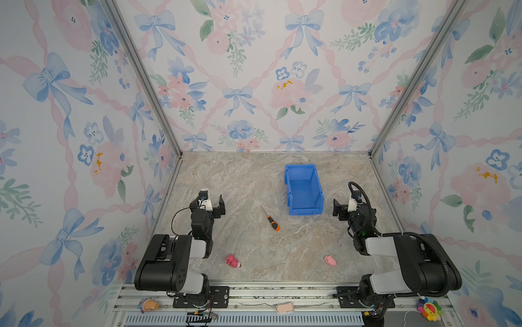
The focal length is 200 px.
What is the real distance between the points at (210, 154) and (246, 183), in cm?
31.8
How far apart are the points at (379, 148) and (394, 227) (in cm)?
46.5
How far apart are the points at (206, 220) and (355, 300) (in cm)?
61.6
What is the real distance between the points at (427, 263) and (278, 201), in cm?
63.9
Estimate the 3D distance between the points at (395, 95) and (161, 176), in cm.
124.6
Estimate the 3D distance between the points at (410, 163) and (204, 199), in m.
0.945
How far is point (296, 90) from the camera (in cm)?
96.7
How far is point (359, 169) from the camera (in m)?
1.143
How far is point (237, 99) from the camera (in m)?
0.998
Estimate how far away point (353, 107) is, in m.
1.029
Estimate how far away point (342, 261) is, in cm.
84.0
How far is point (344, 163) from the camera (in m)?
1.177
